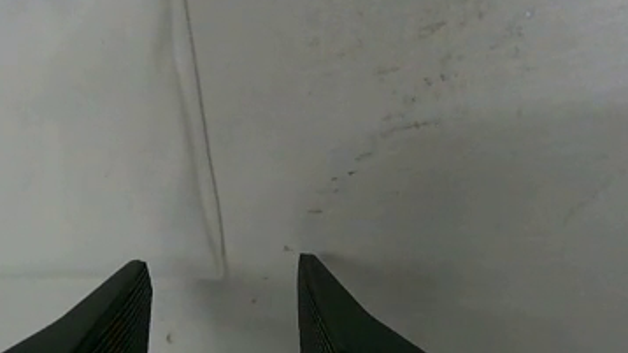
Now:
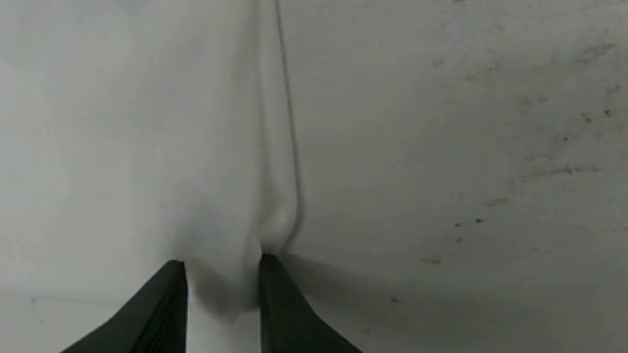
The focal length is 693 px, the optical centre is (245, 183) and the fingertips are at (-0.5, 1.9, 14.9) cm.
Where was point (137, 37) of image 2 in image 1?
[65, 34]
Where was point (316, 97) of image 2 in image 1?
[220, 77]
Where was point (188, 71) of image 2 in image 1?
[111, 61]
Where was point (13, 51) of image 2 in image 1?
out of view
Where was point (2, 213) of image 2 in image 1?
out of view
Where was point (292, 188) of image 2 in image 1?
[203, 158]
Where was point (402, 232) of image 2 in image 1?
[292, 188]
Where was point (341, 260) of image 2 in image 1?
[244, 217]
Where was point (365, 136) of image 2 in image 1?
[260, 107]
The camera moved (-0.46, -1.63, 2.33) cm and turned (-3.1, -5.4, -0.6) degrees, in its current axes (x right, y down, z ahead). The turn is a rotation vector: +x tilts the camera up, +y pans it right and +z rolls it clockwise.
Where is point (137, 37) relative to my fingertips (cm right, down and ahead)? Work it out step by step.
In image 1: (65, 34)
Lens distortion: small
Corrected for the turn = (65, 34) rotated by (3.1, 5.4, 0.6) degrees = (133, -4)
Parallax in y = -4 - 37 = -41 px
Pixels from centre = -4 - 183 = -187 px
Depth = (focal length * move down - pixels from centre * move ahead) / parallax = (693 * (-1.63) - (-187) * 2.33) / (-41) = (-1129.59 - (-435.71)) / (-41) = -693.88 / (-41) = 16.9 cm
Right of the camera = (x - centre x) * depth / focal length = (137 - 245) * 16.9 / 693 = -2.6 cm
Down from the camera = (y - centre y) * depth / focal length = (37 - 183) * 16.9 / 693 = -3.6 cm
From the fingertips = (right, down, depth) - fingertips = (-2.6, -3.6, 16.9) - (-0.5, 1.9, 14.9) = (-2.1, -5.5, 2.0) cm
Between the fingers? no
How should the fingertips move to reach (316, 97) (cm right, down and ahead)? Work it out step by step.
In image 1: (220, 77)
Lens distortion: small
Corrected for the turn = (220, 77) rotated by (3.1, 5.4, 0.6) degrees = (287, 38)
Parallax in y = 38 - 97 = -59 px
Pixels from centre = 38 - 183 = -145 px
Depth = (focal length * move down - pixels from centre * move ahead) / parallax = (693 * (-1.63) - (-145) * 2.33) / (-59) = (-1129.59 - (-337.85)) / (-59) = -791.74 / (-59) = 13.4 cm
Right of the camera = (x - centre x) * depth / focal length = (316 - 245) * 13.4 / 693 = 1.4 cm
Down from the camera = (y - centre y) * depth / focal length = (97 - 183) * 13.4 / 693 = -1.7 cm
From the fingertips = (right, down, depth) - fingertips = (1.4, -1.7, 13.4) - (-0.5, 1.9, 14.9) = (1.9, -3.6, -1.5) cm
Between the fingers? no
